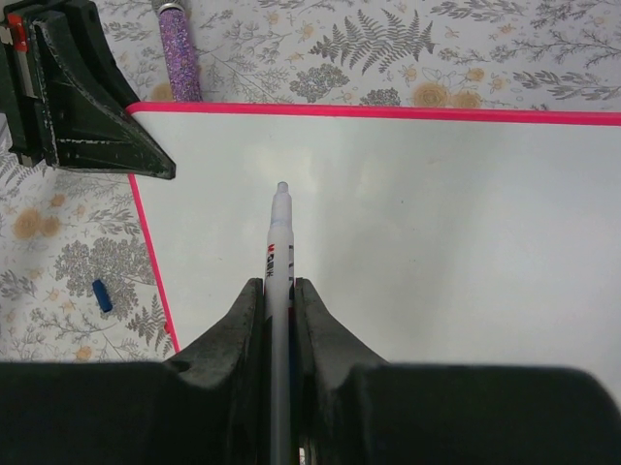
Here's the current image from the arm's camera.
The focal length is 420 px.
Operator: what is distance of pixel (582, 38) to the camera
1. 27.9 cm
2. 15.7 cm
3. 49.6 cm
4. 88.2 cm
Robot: 3
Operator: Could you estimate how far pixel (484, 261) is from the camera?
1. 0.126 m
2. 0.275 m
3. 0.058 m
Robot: 2
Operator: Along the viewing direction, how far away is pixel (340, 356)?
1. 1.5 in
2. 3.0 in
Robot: 2
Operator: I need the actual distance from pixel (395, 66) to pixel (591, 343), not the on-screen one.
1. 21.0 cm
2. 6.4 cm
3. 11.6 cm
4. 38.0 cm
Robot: 4
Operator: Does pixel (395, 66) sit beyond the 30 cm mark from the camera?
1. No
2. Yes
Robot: 2
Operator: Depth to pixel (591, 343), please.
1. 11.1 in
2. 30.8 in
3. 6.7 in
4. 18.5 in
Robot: 1
